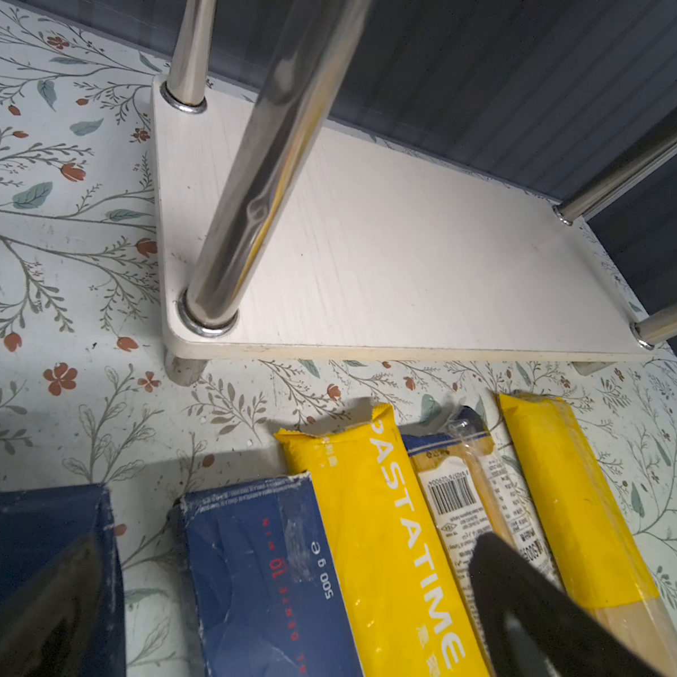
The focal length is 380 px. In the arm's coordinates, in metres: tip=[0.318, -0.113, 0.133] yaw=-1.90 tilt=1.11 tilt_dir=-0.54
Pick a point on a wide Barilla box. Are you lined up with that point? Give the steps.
Wide Barilla box: pixel (268, 593)
Spot straight below the gripper: (201, 583)
Gap right in the image: about 0.029 m
Gap up in the image: about -0.003 m
Image right, in the arm's axes = (cos(yaw), sin(yaw)) = (cos(-1.90), sin(-1.90)) = (-0.323, -0.946)
Image up, in the arm's axes = (-sin(yaw), cos(yaw)) = (0.946, -0.323)
Move = gap right * image right + gap up * image up = 0.029 * (-0.323, -0.946) + (-0.003) * (0.946, -0.323) = (-0.012, -0.026) m
Goal = tip + move = (0.318, -0.113) + (-0.012, -0.026) = (0.306, -0.139) m
Distance to move = sqrt((-0.012)^2 + (-0.026)^2) = 0.029 m
Lined up (within 0.02 m)? 0.029 >= 0.02, so no
